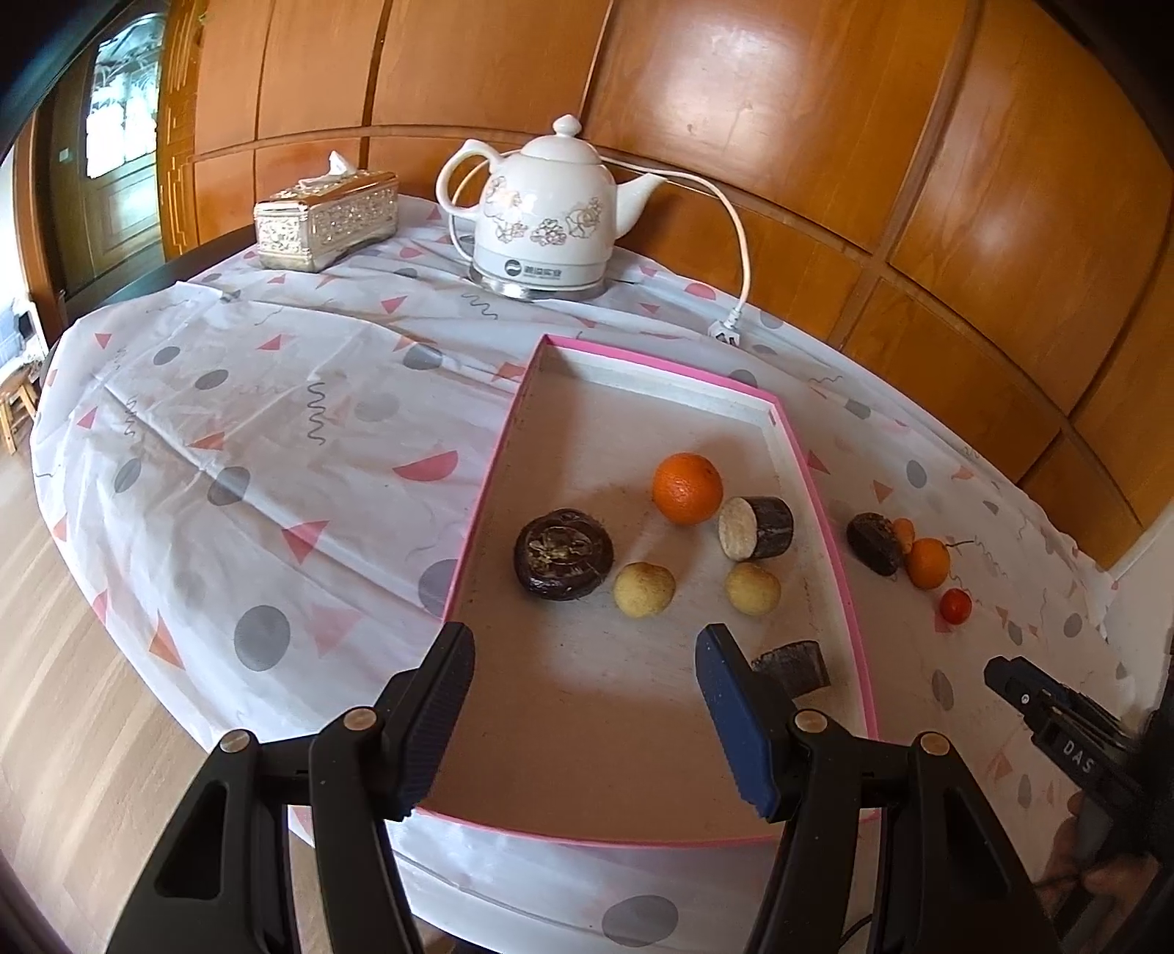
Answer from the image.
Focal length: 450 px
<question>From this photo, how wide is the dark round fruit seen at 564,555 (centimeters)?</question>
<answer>4.4 cm</answer>
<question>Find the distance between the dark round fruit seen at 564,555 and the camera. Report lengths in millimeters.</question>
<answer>192 mm</answer>
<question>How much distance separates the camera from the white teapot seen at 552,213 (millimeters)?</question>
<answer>352 mm</answer>
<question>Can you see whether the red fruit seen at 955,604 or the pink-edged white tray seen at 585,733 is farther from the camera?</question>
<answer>the red fruit</answer>
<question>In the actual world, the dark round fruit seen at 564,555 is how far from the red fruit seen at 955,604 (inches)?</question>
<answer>12.0 in</answer>
